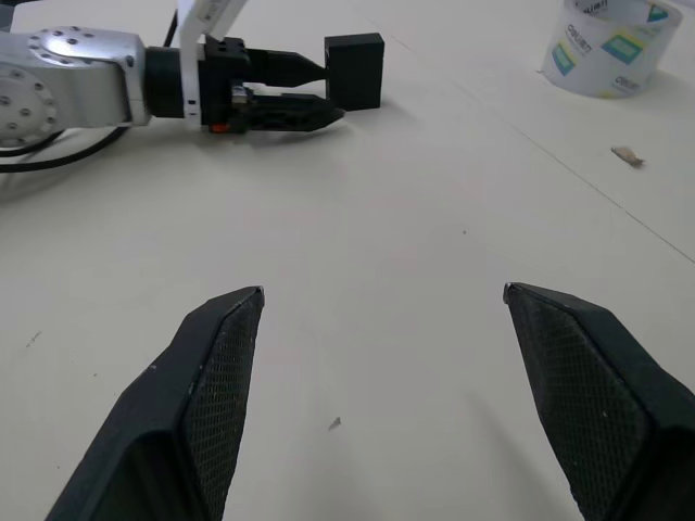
In the real scene, the spot at [72, 140] and the spot at [624, 41] are separated by 43.5 cm, point to point.
In the real scene, the spot at [351, 443] and the spot at [444, 427] are separated by 3.8 cm, point to point.
In the real scene, the spot at [348, 115] and the spot at [608, 496] are separated by 32.7 cm, point to point.
